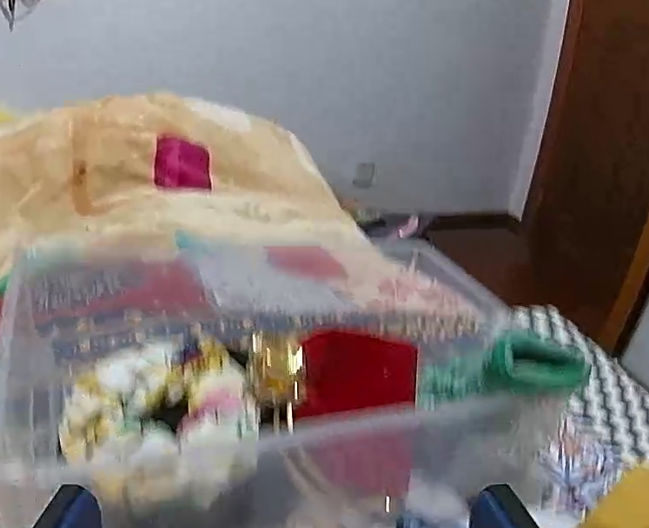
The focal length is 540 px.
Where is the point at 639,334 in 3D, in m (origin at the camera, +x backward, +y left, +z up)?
(-1.279, -0.870, -0.159)

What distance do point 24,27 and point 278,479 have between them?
1.482m

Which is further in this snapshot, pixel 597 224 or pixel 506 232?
pixel 506 232

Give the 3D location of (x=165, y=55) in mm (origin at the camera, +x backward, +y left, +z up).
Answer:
(-1439, 448, 625)

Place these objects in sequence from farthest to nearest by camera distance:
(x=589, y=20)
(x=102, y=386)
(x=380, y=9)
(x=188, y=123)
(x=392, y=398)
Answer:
(x=589, y=20) → (x=380, y=9) → (x=188, y=123) → (x=392, y=398) → (x=102, y=386)

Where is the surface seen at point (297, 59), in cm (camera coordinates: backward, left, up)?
(-165.1, 7.8, 66.8)

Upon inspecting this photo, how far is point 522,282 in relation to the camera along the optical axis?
1.994 metres

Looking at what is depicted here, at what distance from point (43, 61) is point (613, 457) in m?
1.531

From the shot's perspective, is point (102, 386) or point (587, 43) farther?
point (587, 43)

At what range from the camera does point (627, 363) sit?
131.7cm

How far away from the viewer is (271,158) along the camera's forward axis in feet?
2.773

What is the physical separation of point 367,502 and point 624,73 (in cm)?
215.8

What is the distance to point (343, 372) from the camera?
9.43 inches

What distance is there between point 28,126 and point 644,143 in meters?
1.985

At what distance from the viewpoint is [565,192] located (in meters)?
2.158

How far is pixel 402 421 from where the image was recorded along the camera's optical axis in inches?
7.31

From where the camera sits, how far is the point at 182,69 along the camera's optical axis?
1485mm

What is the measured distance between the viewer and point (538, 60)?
7.025 feet

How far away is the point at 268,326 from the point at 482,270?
1.778 meters

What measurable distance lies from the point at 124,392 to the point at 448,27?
1988 millimetres

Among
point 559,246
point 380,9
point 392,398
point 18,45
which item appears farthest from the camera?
point 559,246

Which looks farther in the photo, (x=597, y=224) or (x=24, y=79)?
(x=597, y=224)

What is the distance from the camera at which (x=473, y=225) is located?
2405 millimetres
